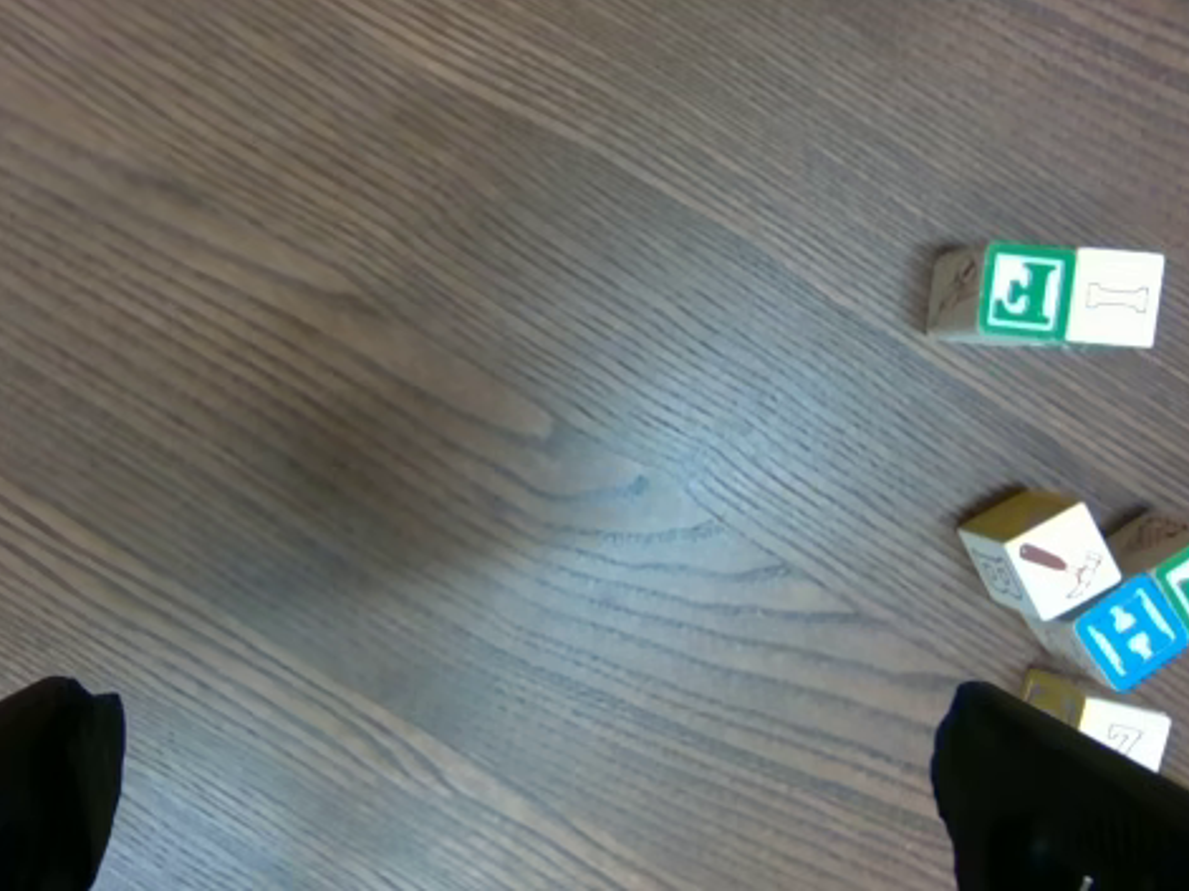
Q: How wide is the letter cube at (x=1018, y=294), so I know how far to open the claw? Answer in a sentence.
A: Edge to edge, the letter cube at (x=1018, y=294) spans 1.2 inches.
